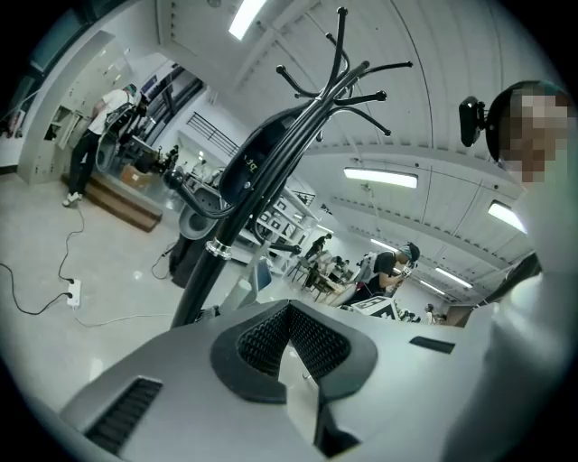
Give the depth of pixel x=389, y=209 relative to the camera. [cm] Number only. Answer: 273.9
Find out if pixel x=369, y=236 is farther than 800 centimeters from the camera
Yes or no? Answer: no
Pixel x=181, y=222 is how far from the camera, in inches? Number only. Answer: 38.8
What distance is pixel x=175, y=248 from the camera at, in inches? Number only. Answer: 47.4
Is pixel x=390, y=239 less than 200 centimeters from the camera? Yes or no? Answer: no
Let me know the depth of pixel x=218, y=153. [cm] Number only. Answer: 602.0
